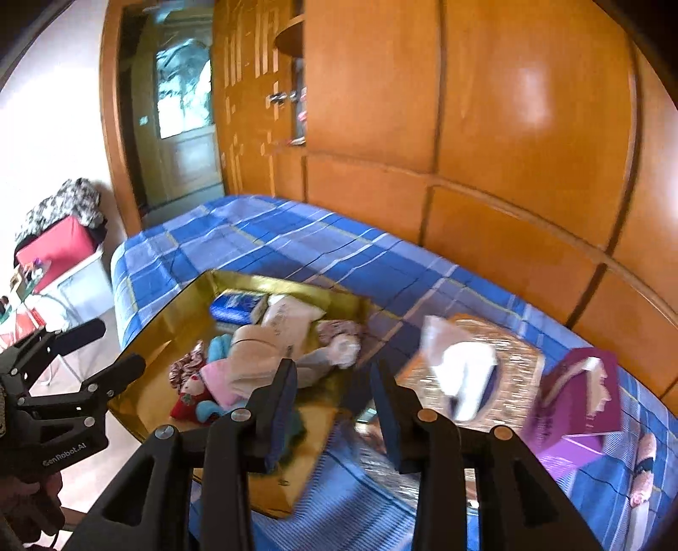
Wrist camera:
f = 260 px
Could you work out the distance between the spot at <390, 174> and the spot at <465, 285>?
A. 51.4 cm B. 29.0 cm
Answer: B.
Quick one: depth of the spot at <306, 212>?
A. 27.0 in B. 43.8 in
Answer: A.
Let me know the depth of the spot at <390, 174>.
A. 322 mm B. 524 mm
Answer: B.
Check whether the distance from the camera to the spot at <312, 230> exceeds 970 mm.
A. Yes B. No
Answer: B.
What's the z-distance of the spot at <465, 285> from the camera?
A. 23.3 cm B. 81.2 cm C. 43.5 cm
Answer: C.
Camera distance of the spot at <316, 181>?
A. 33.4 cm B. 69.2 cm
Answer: B.
